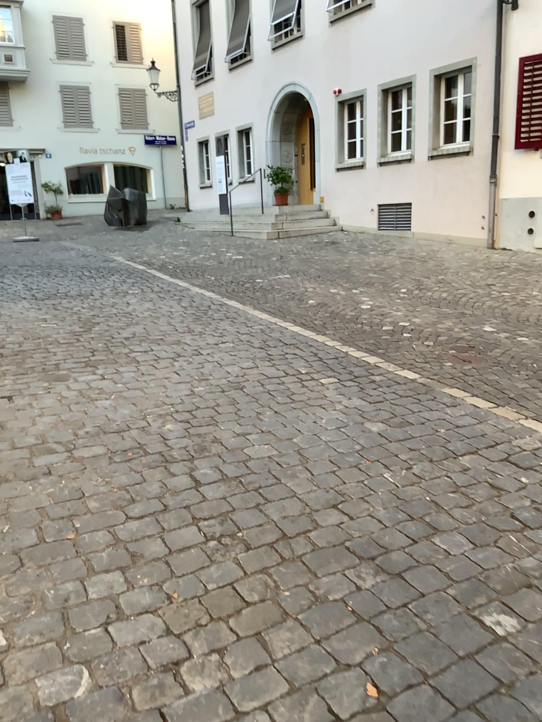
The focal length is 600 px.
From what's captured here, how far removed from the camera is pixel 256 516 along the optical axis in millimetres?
2484

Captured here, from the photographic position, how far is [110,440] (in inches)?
123

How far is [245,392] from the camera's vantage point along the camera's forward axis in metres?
3.97

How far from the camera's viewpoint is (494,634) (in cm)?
187

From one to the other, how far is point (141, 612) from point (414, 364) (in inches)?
129

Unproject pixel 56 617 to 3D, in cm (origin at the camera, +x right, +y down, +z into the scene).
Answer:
(-66, 82, 186)

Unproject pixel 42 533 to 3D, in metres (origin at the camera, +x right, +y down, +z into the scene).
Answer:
(-0.86, 0.68, 2.28)

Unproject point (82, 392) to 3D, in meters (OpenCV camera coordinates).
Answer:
(-1.18, 0.24, 3.80)

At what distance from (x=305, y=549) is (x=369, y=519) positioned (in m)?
0.37

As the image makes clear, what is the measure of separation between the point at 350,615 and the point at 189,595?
528mm

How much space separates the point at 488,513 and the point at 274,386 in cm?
181

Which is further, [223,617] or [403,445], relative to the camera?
[403,445]

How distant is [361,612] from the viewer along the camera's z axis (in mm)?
1942

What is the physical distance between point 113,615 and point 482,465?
1.98 meters

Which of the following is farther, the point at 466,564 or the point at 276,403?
the point at 276,403

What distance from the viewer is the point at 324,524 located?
2445 mm

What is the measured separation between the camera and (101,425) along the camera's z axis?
329 cm

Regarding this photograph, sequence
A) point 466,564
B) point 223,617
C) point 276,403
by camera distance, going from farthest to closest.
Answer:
point 276,403, point 466,564, point 223,617

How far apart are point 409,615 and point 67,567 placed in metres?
1.16

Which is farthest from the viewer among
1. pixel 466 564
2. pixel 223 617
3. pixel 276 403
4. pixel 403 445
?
pixel 276 403

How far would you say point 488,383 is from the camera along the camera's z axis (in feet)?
14.0

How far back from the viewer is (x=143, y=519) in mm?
2418
